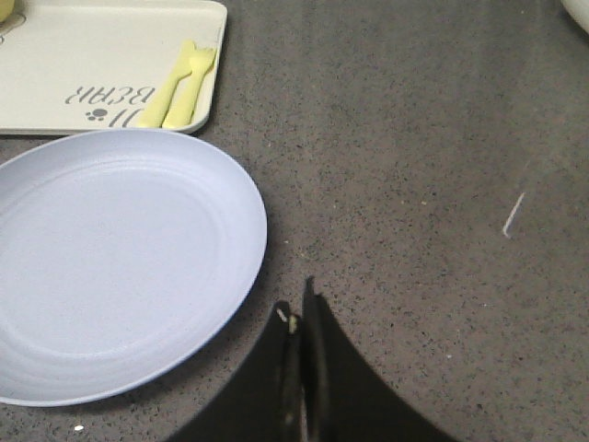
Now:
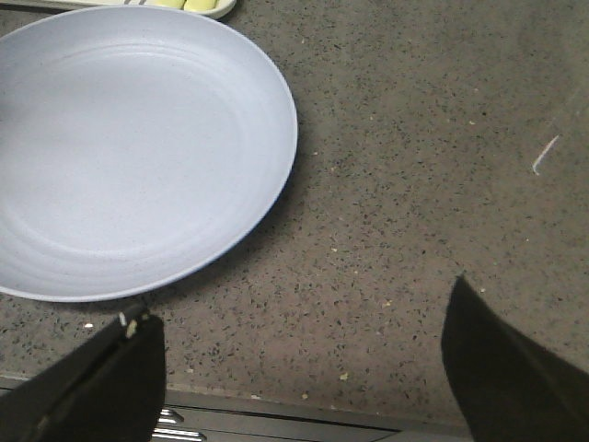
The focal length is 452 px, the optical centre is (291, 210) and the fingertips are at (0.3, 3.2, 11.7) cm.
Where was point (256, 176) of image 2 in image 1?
[233, 268]
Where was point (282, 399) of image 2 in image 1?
out of view
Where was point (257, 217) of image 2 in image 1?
[233, 307]
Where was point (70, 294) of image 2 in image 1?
[61, 398]
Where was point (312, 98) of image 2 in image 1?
[280, 192]
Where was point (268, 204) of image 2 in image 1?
[243, 294]
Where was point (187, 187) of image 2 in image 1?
[169, 285]
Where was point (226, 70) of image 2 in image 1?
[201, 176]
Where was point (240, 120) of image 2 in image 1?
[216, 218]
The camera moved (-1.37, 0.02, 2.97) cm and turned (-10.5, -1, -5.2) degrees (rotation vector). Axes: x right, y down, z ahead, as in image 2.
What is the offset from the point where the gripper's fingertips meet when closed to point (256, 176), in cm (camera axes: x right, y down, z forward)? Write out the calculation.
Match in image 1: (233, 268)
Lens distortion: small
With the camera's turn undone = (233, 268) rotated by (10.5, 1, 5.2) degrees = (240, 180)
Disparity in x = 240 − 256 = -16 px
Pixels from centre = 240 − 291 = -51 px
Depth = (focal length × move right − pixels from centre × move ahead) / disparity = (452 × (-1.37) − (-51) × 2.97) / (-16) = (-619.24 − (-151.47)) / (-16) = -467.77 / (-16) = 29.2 cm
Right of the camera = (x − centre x) × depth / focal length = (256 − 291) × 29.2 / 452 = -2.3 cm
Down from the camera = (y − centre y) × depth / focal length = (176 − 210) × 29.2 / 452 = -2.2 cm
From the fingertips = (right, down, depth) − fingertips = (-2.3, -2.2, 29.2) − (0.3, 3.2, 11.7) = (-2.6, -5.4, 17.5) cm
Would closing now pinch that exact spot? no
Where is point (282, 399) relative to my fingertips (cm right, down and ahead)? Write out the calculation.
Match in image 1: out of view, so can't triangulate
Depth by eye ≈ 22.6 cm
Right of the camera = (x − centre x) × depth / focal length = (282 − 291) × 22.6 / 452 = -0.5 cm
Down from the camera = (y − centre y) × depth / focal length = (399 − 210) × 22.6 / 452 = 9.5 cm
From the fingertips = (right, down, depth) − fingertips = (-0.5, 9.5, 22.6) − (0.3, 3.2, 11.7) = (-0.8, 6.3, 10.9) cm
Would closing now pinch that exact spot? no
